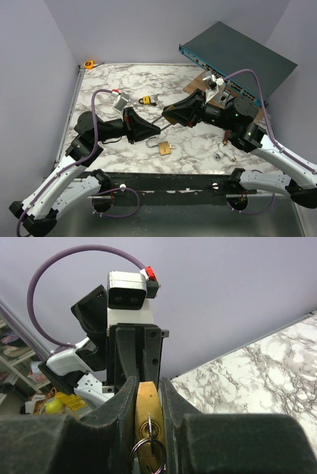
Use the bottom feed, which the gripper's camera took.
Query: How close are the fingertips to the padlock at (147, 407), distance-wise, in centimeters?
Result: approx 4.0 cm
